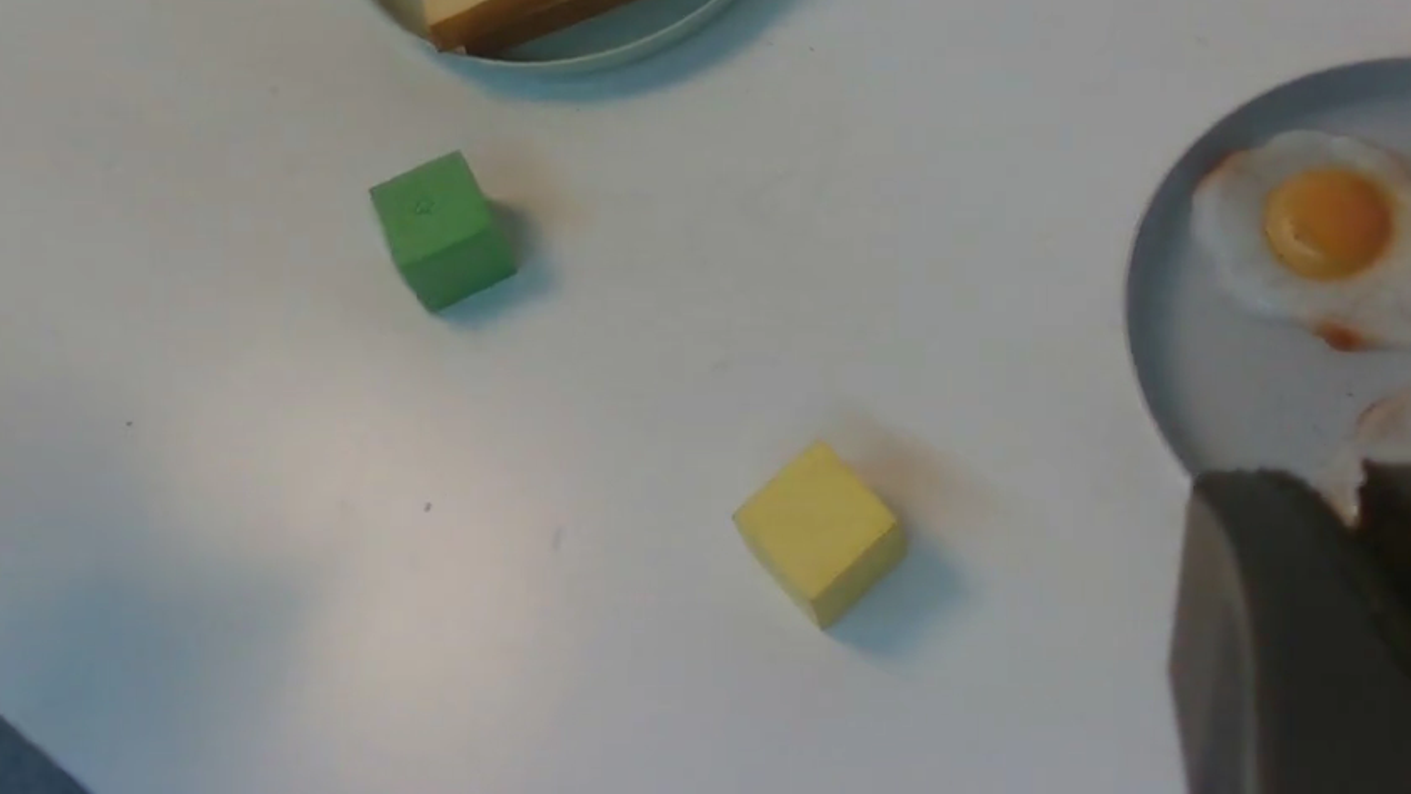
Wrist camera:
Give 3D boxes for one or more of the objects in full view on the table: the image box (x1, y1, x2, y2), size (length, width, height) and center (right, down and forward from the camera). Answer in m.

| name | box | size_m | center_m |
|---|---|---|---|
| yellow cube | [733, 442, 907, 628] | [0.037, 0.036, 0.037] | [0.035, 0.043, 0.459] |
| green cube | [370, 151, 516, 312] | [0.036, 0.036, 0.038] | [-0.089, -0.055, 0.525] |

